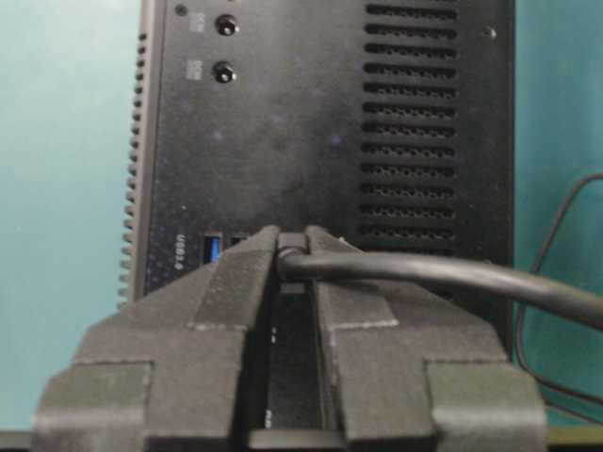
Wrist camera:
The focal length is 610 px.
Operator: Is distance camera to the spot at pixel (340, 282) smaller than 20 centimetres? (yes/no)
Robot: yes
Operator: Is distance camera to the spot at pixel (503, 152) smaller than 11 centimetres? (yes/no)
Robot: no
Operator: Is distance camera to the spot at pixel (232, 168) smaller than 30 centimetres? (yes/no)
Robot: yes
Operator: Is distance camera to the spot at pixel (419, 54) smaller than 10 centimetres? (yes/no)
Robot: no
